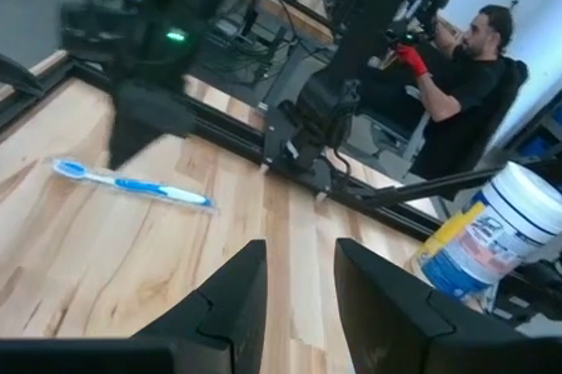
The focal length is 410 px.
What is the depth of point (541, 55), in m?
4.173
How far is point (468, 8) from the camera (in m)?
4.409
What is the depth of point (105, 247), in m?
0.394
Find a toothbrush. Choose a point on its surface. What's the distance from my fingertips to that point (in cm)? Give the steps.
Where the fingertips would meet: pixel (305, 256), depth ≈ 11.0 cm
Toothbrush: pixel (71, 169), depth ≈ 44.2 cm
Ahead = object depth - fingertip depth = 44.2 - 11.0 = 33.2 cm
Right of the fingertips ≈ -22.5 cm
Down from the fingertips ≈ -3.6 cm
Straight-line distance = √(ahead² + right² + down²) = √(33.2² + (-22.5)² + (-3.6)²) = 40.3 cm
